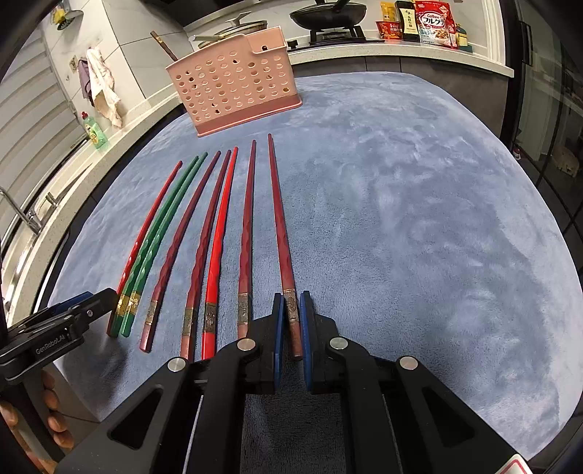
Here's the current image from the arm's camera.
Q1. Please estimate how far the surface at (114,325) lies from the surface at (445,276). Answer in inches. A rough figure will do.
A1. 10 in

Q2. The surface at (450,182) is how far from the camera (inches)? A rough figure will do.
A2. 6 in

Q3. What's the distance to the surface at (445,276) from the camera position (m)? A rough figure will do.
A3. 0.11 m

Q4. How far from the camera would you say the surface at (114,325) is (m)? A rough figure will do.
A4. 0.14 m

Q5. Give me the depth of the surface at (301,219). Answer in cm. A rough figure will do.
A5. 16 cm

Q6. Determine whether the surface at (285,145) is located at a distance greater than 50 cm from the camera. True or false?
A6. false

